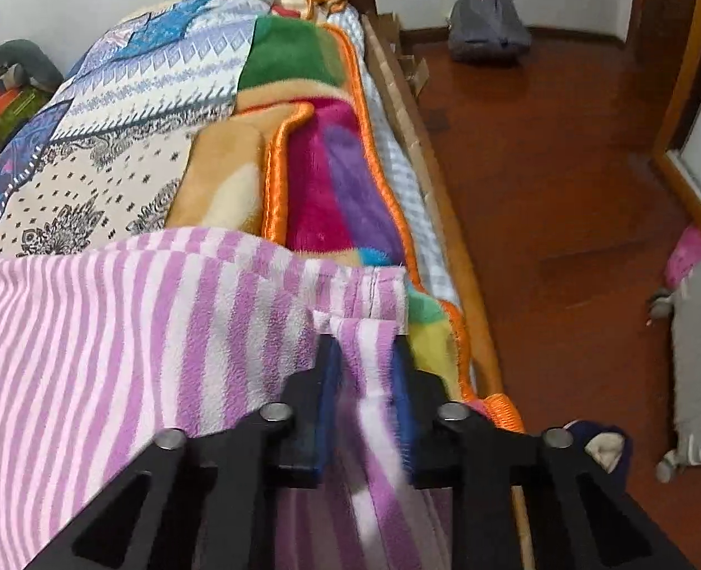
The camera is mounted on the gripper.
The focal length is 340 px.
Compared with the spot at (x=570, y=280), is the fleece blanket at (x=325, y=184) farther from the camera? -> no
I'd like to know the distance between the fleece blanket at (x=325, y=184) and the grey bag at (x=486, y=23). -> 131.1 centimetres
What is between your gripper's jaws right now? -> A bit of the pink-purple and white striped cloth is between my jaws.
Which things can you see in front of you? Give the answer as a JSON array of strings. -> ["bed", "striped cloth", "colorful blanket with orange edging", "patchwork bedspread", "wooden floor", "gray bag"]
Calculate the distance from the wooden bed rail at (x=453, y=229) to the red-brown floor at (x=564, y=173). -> 71.6 centimetres
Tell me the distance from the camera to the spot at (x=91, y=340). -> 11.2 centimetres
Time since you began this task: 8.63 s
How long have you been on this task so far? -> 8.63 seconds
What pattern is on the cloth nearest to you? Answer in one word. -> Striped
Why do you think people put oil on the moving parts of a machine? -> Oil reduces friction, so the parts move smoothly and wear out more slowly.
